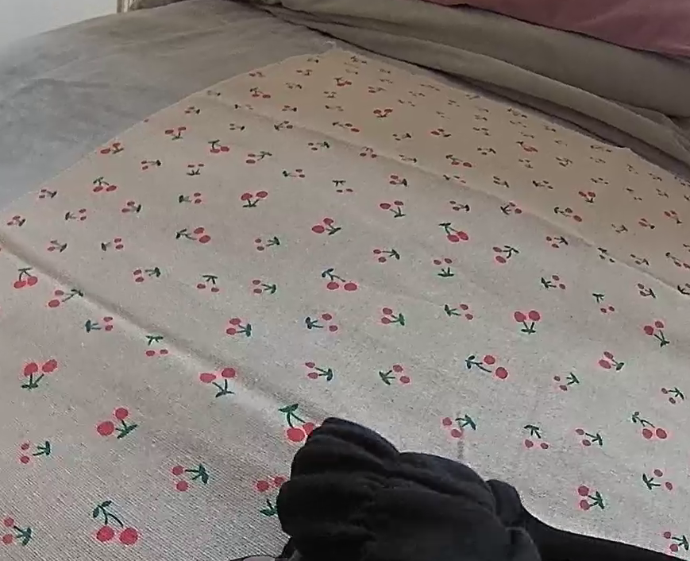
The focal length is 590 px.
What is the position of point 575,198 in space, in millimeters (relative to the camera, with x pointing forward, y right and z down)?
(368, 149, -59)

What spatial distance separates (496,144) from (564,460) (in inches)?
10.56

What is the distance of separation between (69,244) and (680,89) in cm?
50.2

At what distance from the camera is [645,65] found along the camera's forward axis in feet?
1.55

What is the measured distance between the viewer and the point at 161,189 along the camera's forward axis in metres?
0.32

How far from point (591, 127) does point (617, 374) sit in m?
0.32

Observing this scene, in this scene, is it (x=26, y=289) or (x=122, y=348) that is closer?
(x=122, y=348)

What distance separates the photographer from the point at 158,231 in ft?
0.96

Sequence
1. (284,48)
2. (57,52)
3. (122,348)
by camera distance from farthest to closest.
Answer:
(284,48)
(57,52)
(122,348)

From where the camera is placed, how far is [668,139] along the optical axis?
1.514 feet

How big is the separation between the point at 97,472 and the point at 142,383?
0.04 m

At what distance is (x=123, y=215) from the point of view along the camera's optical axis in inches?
11.88

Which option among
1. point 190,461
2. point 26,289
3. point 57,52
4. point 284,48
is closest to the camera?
point 190,461

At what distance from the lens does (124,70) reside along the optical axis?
1.463 ft

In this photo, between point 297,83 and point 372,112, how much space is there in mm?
73

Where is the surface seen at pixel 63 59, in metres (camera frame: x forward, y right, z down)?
(0.456, -0.247, -0.204)

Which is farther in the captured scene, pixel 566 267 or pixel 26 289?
pixel 566 267

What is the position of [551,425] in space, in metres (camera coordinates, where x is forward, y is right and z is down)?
(0.221, 0.082, 0.056)

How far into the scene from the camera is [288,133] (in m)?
0.38

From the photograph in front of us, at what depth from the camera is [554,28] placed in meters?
0.51

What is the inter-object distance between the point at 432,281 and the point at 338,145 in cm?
13.7

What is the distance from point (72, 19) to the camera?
1150mm
